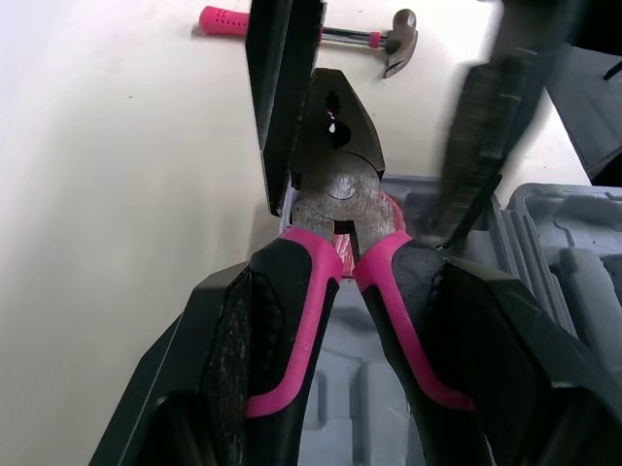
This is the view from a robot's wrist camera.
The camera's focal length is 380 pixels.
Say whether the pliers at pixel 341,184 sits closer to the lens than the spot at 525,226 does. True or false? True.
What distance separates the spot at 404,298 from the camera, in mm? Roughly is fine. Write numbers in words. Seventy-nine millimetres.
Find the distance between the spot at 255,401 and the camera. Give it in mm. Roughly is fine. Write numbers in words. Seventy millimetres.
